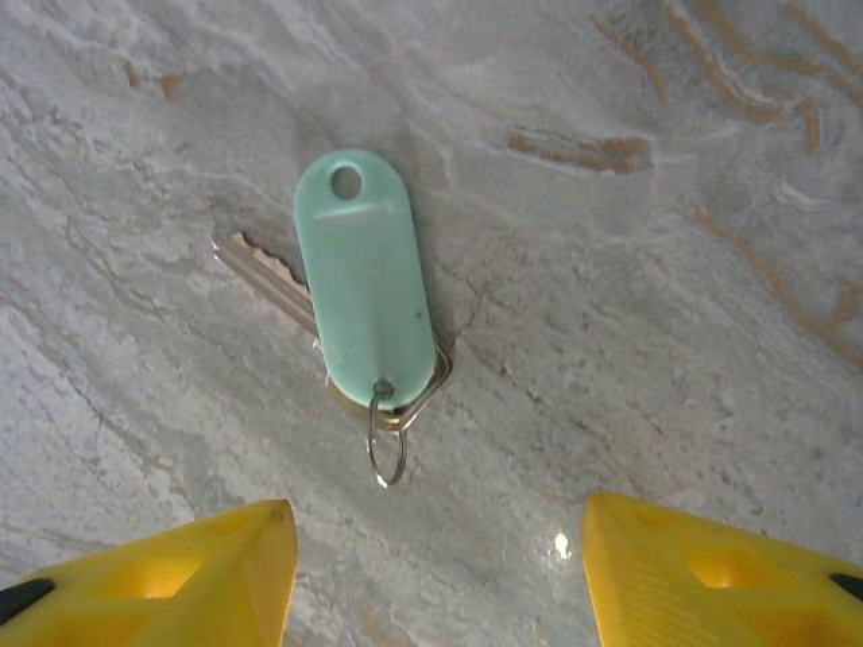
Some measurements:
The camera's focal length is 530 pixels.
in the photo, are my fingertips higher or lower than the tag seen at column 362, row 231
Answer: The fingertips are lower in the photo.
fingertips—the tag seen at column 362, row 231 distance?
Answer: I'd put it at 55 millimetres.
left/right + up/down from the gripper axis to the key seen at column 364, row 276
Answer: Shift 14 millimetres left and 37 millimetres up.
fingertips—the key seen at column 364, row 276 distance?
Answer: I'd put it at 47 millimetres.
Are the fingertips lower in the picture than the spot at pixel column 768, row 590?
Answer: No.
